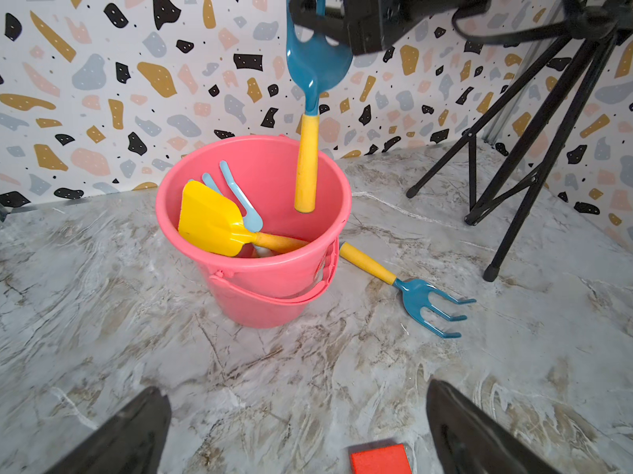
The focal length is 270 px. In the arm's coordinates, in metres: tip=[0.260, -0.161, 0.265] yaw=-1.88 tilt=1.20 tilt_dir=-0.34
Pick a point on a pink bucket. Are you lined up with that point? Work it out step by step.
Pink bucket: pixel (264, 290)
Spot straight below the gripper: (281, 466)
Offset right in the image: about -0.025 m
Offset up in the image: about 0.121 m
Image right, in the arm's axes = (cos(yaw), sin(yaw)) = (cos(-1.88), sin(-1.88)) = (-0.304, -0.953)
Image up, in the arm's axes = (-sin(yaw), cos(yaw)) = (0.953, -0.304)
Move = offset right * image right + offset up * image up = -0.025 * (-0.304, -0.953) + 0.121 * (0.953, -0.304) = (0.123, -0.013) m
Target = tip + move = (0.260, -0.161) + (0.123, -0.013) = (0.383, -0.174) m
Length of the move = sqrt(0.123^2 + (-0.013)^2) = 0.124 m
Lined up (within 0.02 m)? 0.124 >= 0.02, so no
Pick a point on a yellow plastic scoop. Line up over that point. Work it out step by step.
Yellow plastic scoop: pixel (211, 228)
Spot straight below the gripper: (281, 466)
Offset right in the image: about -0.091 m
Offset up in the image: about 0.192 m
Image right, in the arm's axes = (cos(yaw), sin(yaw)) = (cos(-1.88), sin(-1.88)) = (-0.304, -0.953)
Image up, in the arm's axes = (-sin(yaw), cos(yaw)) = (0.953, -0.304)
Move = offset right * image right + offset up * image up = -0.091 * (-0.304, -0.953) + 0.192 * (0.953, -0.304) = (0.211, 0.028) m
Target = tip + move = (0.260, -0.161) + (0.211, 0.028) = (0.471, -0.133) m
Length of the move = sqrt(0.211^2 + 0.028^2) = 0.213 m
Lined up already (within 0.02 m)? 0.213 >= 0.02, so no
